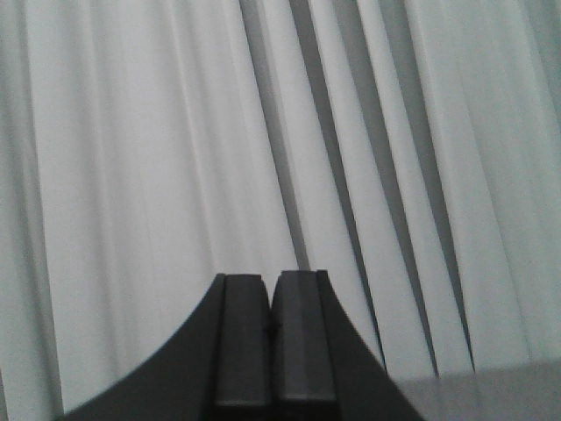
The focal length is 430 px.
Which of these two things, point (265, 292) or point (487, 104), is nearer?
point (265, 292)

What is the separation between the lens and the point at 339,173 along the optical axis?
0.784m

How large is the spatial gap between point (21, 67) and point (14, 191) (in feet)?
0.795

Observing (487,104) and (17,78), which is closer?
(487,104)

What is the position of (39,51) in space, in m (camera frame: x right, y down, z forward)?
(-0.440, -0.270, 0.836)

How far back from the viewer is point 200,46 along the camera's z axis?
32.93 inches

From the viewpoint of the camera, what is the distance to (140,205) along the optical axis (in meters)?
0.827

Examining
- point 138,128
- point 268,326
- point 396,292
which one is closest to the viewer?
point 268,326

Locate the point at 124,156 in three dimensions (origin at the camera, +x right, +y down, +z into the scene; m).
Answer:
(-0.279, -0.070, 0.830)

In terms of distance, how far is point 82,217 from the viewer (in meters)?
0.827

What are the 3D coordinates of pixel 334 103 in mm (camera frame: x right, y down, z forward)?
(112, -159, 775)

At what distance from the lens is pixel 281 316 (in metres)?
0.090

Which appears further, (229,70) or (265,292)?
(229,70)

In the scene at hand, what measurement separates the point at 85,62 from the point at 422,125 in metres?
0.644

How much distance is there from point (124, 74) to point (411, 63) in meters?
0.533

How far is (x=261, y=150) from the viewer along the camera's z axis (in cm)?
79.2

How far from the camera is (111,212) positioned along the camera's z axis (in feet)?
2.745

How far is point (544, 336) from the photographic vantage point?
74.2cm

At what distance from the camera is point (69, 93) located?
837 millimetres

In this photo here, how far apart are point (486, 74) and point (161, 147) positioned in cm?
59.5

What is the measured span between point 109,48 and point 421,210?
2.149ft

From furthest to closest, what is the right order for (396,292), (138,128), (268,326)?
(138,128) > (396,292) > (268,326)

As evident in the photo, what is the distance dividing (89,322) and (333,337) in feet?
2.763
